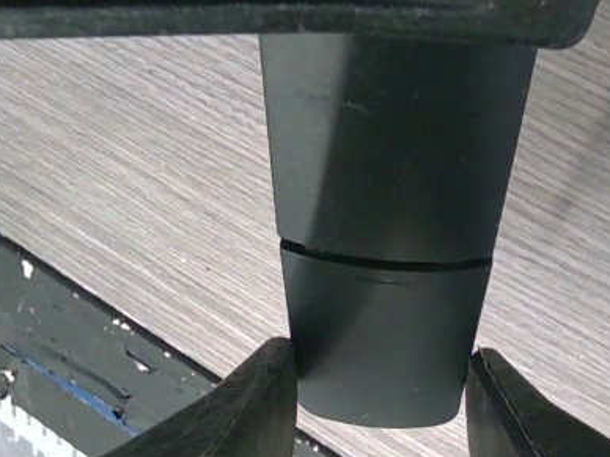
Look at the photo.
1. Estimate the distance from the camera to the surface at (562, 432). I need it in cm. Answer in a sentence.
It's about 8.6cm away.
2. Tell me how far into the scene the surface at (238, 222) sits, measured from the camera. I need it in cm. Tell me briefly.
Depth: 25.5cm.
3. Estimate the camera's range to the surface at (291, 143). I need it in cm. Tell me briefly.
Depth: 10.4cm.
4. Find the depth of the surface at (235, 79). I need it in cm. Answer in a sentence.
Its depth is about 23.1cm.
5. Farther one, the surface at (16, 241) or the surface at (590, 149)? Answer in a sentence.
The surface at (16, 241) is more distant.
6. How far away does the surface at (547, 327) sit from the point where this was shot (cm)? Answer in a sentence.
Its depth is about 20.4cm.
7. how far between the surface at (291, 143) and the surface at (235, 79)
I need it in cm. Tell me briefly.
Around 13.3cm.
